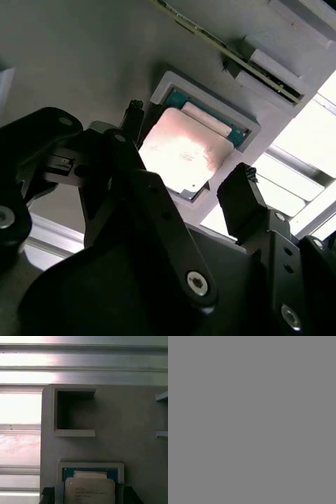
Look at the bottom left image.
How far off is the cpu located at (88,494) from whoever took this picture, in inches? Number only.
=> 6.0
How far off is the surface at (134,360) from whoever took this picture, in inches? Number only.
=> 7.1
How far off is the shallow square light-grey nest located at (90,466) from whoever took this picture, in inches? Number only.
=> 6.1
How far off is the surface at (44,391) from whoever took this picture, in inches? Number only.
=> 6.7
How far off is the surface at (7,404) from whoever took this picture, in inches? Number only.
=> 6.9
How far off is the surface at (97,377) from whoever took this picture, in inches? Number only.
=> 7.0
